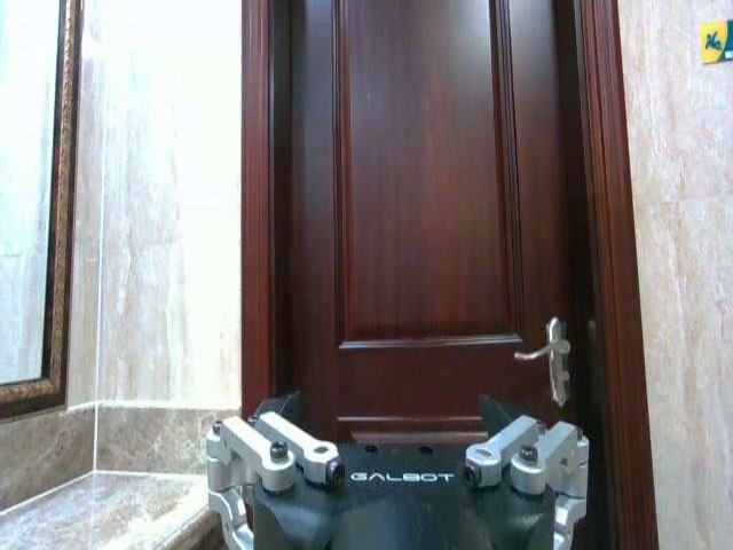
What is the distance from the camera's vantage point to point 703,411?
680 mm

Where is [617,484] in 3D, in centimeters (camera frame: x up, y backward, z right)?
(-28.4, -67.8, 45.3)

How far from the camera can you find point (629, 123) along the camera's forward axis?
742 millimetres

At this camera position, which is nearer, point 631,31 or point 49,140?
point 631,31

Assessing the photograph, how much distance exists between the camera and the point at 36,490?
73.9 centimetres

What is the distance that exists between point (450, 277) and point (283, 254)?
39.1cm

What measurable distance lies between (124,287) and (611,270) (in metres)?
1.06

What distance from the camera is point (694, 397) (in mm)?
685

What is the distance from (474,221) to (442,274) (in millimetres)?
118

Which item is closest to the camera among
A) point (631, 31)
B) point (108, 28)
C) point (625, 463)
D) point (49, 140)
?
point (625, 463)

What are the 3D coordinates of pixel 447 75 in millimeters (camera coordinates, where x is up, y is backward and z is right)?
(372, -905, 185)

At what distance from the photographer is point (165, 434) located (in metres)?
0.83

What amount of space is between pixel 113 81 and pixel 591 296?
119.5 centimetres

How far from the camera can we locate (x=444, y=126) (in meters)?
0.90

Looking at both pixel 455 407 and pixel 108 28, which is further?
pixel 108 28

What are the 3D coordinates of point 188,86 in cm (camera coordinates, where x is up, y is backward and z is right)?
(35.2, -90.5, -44.8)

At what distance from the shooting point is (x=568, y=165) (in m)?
0.83

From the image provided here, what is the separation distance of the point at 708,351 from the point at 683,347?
0.137 ft

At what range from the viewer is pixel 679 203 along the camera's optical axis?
71.5 centimetres

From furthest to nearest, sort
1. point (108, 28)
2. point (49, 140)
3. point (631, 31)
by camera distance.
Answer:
point (108, 28) > point (49, 140) > point (631, 31)

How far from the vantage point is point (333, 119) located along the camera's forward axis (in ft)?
3.07

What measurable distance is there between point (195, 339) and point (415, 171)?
0.59 metres
